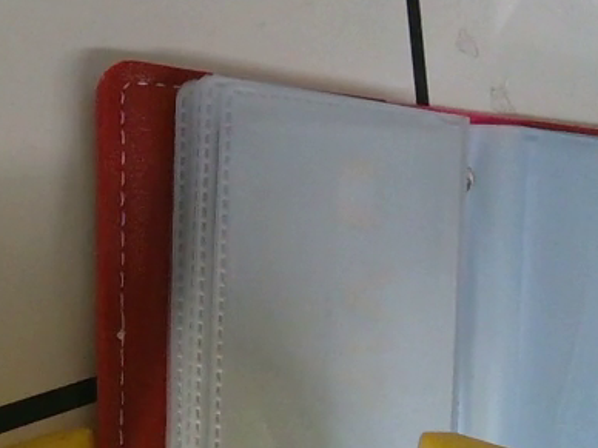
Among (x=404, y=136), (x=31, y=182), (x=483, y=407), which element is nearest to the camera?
(x=31, y=182)

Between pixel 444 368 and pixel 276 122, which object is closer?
pixel 276 122

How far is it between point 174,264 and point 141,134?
19mm

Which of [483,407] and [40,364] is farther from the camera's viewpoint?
[483,407]

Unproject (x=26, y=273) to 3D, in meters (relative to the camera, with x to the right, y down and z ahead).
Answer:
(-0.040, 0.007, 0.085)

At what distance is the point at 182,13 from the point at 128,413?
64mm

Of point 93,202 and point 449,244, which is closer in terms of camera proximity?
point 93,202

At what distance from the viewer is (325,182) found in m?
0.101

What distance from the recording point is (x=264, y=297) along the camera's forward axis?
0.310 ft

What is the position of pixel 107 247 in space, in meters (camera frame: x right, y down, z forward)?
(-0.028, 0.003, 0.086)

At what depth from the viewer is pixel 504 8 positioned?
14.8 cm

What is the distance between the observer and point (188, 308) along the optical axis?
0.089m

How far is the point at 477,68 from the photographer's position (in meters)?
0.143

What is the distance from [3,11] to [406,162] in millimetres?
70

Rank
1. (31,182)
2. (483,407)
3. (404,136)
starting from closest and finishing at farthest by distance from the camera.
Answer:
(31,182) → (404,136) → (483,407)

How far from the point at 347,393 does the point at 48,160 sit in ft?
0.205

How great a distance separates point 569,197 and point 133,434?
0.388ft

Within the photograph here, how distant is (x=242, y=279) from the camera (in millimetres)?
92

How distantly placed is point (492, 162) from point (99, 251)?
8.9cm

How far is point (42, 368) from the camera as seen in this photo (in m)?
0.087

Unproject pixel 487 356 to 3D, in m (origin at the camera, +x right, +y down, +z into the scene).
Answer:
(0.042, 0.030, 0.139)

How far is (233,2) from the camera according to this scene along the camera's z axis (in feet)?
0.343

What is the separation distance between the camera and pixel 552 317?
15.2cm
